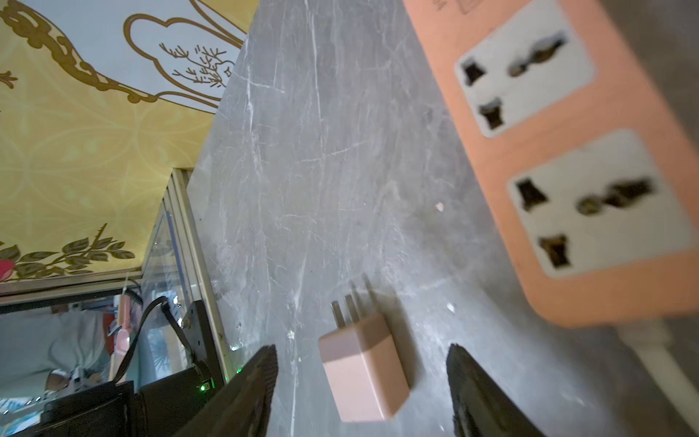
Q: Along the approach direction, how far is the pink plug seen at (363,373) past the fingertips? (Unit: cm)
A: 1.9 centimetres.
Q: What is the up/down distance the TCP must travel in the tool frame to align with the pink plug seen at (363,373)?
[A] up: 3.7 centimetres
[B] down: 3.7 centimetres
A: B
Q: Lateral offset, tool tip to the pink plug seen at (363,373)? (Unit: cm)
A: Right: 0.3 centimetres.
